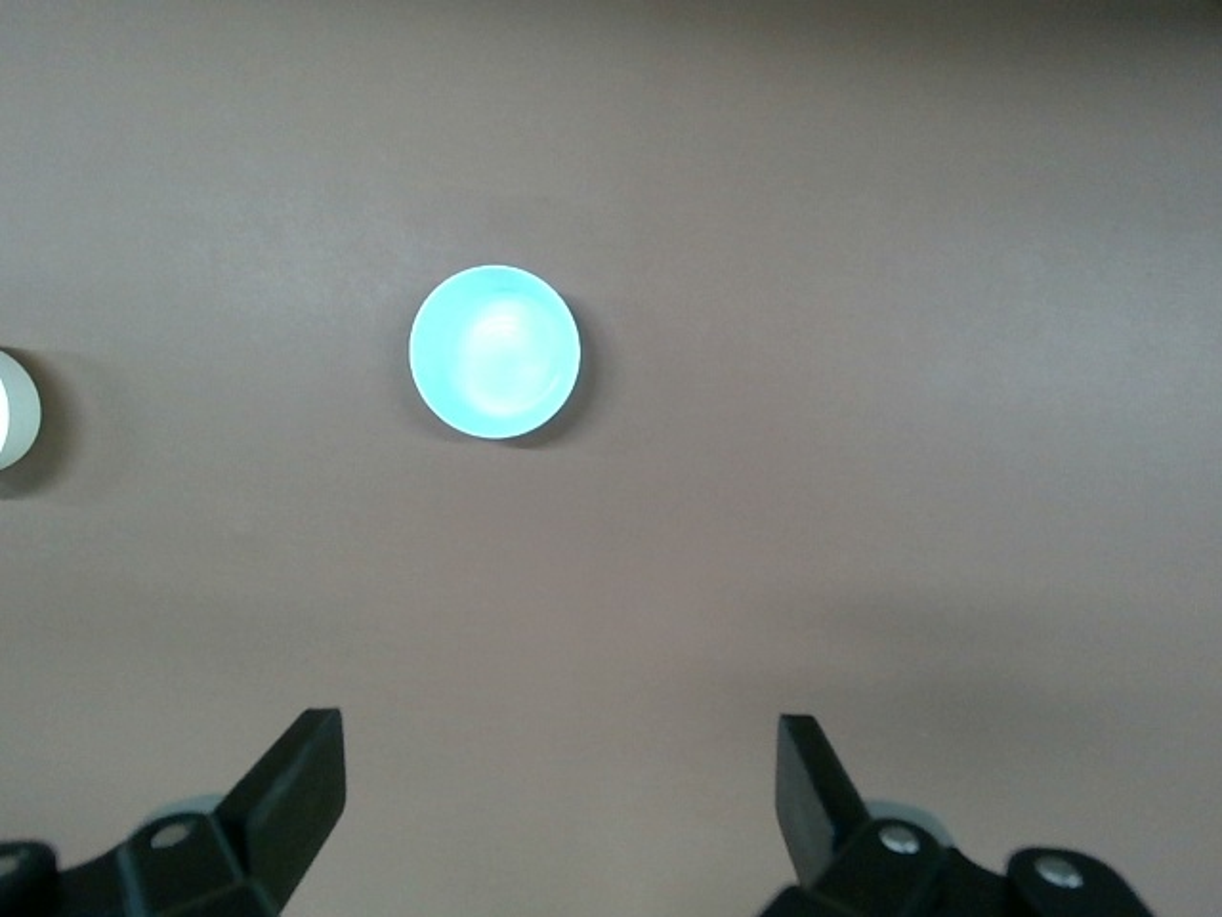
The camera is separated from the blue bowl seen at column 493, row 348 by 55.9 cm.
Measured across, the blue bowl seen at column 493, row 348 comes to 12.1 cm.
